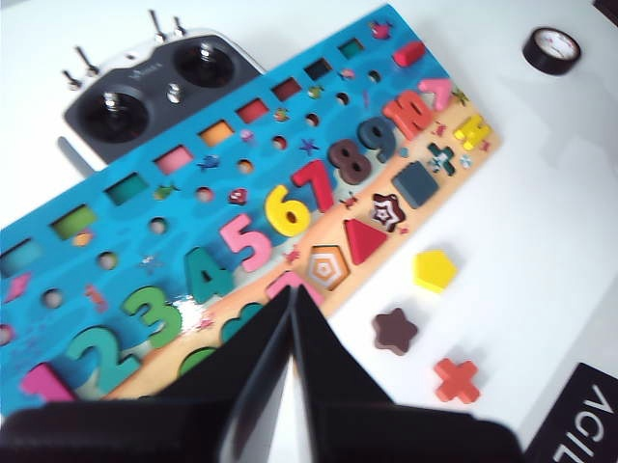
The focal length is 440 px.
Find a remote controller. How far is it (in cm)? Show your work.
Pixel: (146, 92)
Opposite edges: (63, 124), (217, 32)
Size in the image = √((217 − 63)² + (124 − 32)²) = 179 px
Physical size ≈ 15.3 cm
Depth = focal length × physical size / size in the image = 440 × 15.3 / 179 = 37.6 cm
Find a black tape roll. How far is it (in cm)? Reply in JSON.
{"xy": [552, 49], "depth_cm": 51.9}
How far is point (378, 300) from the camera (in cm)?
34.1
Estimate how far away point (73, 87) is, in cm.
33.1
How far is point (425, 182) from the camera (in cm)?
38.0
